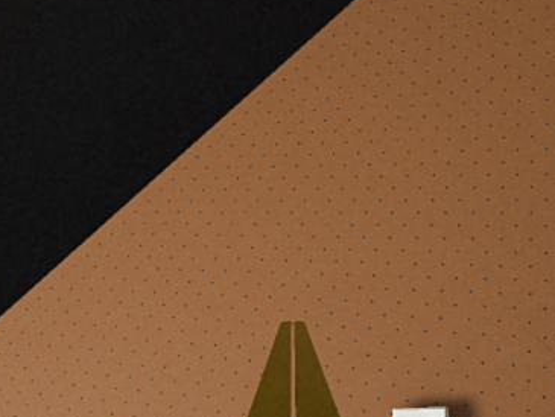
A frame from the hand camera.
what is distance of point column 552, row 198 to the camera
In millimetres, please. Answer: About 432 millimetres.
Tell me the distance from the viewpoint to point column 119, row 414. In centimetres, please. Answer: About 46.7 centimetres.
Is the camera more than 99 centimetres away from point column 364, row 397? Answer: Nope.
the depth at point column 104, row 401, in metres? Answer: About 0.474 metres.
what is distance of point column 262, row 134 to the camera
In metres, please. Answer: About 0.514 metres.
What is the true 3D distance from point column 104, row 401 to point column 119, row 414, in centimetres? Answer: About 1.6 centimetres.
